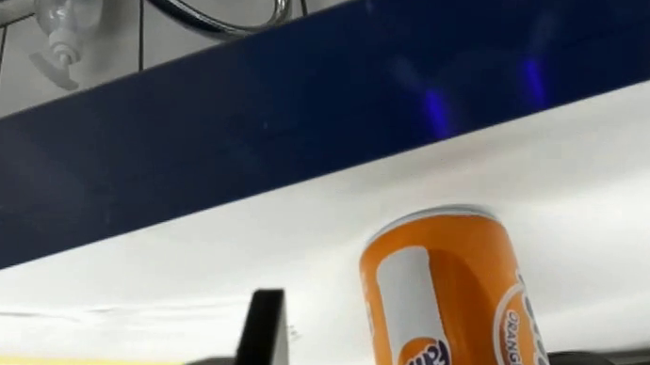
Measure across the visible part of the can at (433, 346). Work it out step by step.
Actual size ≈ 5.4 cm
Edges: (374, 357), (536, 328)
Apparent size = √((536 - 374)² + (357 - 328)²) = 165 px
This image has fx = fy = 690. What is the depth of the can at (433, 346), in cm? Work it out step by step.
Distance from the camera = focal length × actual size / apparent size = 690 × 5.4 / 165 = 22.6 cm
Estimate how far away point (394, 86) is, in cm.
22.3
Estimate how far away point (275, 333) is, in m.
0.135
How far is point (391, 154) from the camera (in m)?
0.210
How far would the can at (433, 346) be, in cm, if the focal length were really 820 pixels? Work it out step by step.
Distance from the camera = focal length × actual size / apparent size = 820 × 5.4 / 165 = 26.8 cm
